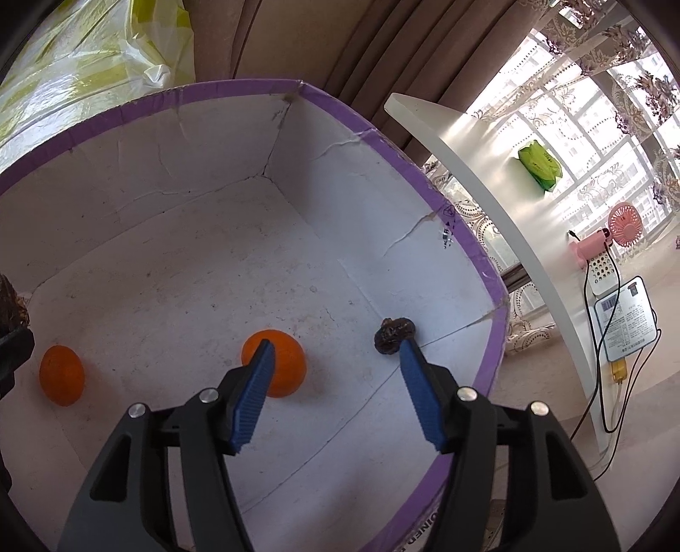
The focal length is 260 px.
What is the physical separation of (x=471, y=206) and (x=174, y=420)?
100.0 cm

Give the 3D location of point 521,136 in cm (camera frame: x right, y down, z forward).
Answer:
(59.3, -46.4, 60.0)

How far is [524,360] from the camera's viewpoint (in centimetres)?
71.8

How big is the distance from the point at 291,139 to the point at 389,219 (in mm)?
116

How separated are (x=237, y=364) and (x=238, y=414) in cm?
11.1

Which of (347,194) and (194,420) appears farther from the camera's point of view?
(347,194)

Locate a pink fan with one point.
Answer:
[623, 223]

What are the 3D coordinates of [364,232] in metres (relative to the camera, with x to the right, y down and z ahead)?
(0.022, -0.041, 0.220)

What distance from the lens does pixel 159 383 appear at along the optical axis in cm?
13.9

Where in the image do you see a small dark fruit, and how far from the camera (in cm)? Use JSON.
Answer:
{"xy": [393, 334], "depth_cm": 21.0}

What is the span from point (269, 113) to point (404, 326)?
0.212m

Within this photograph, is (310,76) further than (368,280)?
Yes

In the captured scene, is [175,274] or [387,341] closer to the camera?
[175,274]

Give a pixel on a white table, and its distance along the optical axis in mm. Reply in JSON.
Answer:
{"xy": [476, 170], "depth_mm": 216}

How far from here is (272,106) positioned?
0.574 feet

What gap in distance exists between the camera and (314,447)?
16.4 centimetres

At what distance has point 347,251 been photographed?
0.790 ft

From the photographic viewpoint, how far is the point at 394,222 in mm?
200

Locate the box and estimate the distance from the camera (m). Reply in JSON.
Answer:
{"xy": [451, 225], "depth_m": 0.171}

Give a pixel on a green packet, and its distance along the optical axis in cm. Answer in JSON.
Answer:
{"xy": [539, 164], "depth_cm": 48.2}

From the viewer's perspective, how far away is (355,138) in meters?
0.183

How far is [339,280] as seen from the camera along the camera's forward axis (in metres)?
0.239
